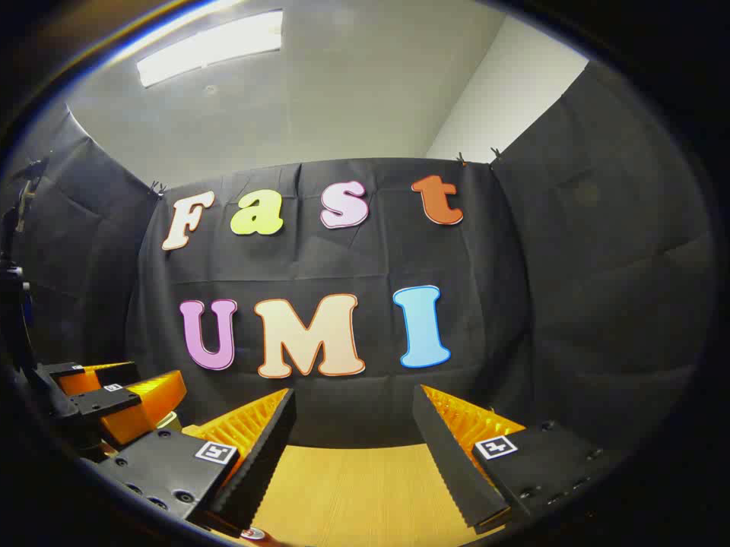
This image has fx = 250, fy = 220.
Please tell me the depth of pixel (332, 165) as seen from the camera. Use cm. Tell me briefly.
The camera sees pixel (332, 165) at a depth of 105.2 cm.
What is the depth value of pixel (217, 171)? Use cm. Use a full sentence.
Relative to the camera, pixel (217, 171) sits at a depth of 232.2 cm.
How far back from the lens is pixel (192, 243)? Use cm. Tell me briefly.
Measured from the camera, pixel (192, 243) is 86.8 cm away.
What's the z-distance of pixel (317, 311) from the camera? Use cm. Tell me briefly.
Pixel (317, 311) sits 77.8 cm from the camera.
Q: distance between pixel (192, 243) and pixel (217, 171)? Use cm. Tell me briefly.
Going straight from pixel (192, 243) to pixel (217, 171) covers 213.8 cm.
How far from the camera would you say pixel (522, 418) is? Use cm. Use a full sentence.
Seen from the camera, pixel (522, 418) lies at a depth of 65.8 cm.
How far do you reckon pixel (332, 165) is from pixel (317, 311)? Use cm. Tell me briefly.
The 3D distance between pixel (332, 165) and pixel (317, 311) comes to 75.6 cm.
